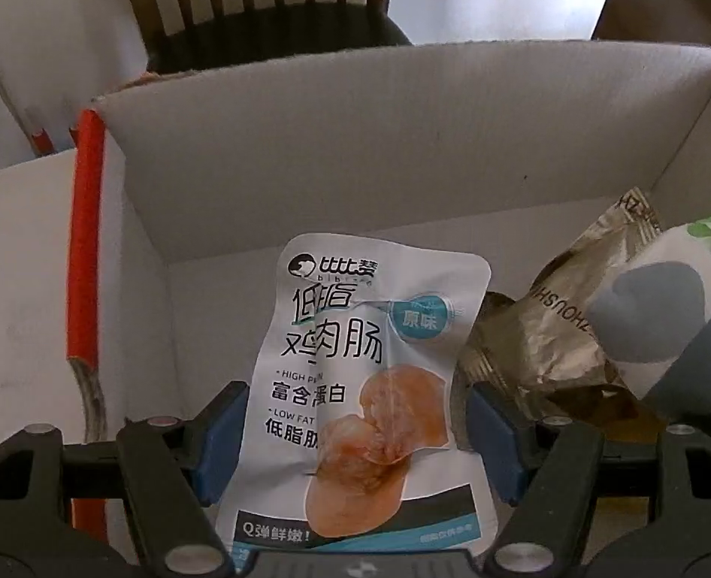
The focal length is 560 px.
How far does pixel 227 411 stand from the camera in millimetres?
112

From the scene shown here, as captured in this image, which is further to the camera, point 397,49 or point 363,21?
point 363,21

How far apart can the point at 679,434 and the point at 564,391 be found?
0.10 meters

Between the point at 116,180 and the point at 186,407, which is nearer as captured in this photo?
the point at 116,180

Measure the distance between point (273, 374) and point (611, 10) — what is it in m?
1.97

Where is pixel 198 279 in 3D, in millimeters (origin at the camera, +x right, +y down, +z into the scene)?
(-74, -4, 257)

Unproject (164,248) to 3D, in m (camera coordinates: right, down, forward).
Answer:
(-0.087, -0.018, 0.248)

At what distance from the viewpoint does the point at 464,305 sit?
0.16 meters

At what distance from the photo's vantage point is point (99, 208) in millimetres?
160

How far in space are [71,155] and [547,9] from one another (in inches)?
43.27

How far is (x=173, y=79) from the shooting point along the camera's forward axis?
0.550 feet

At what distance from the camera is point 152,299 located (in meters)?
0.22

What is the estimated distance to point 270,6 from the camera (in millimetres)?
854

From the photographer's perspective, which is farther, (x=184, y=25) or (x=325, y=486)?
(x=184, y=25)

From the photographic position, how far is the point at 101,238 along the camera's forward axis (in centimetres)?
15.6

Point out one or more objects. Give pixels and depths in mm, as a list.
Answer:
- white chicken sausage pouch (366, 360): 151 mm

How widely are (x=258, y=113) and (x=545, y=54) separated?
0.11 m

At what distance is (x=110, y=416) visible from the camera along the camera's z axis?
0.448 ft
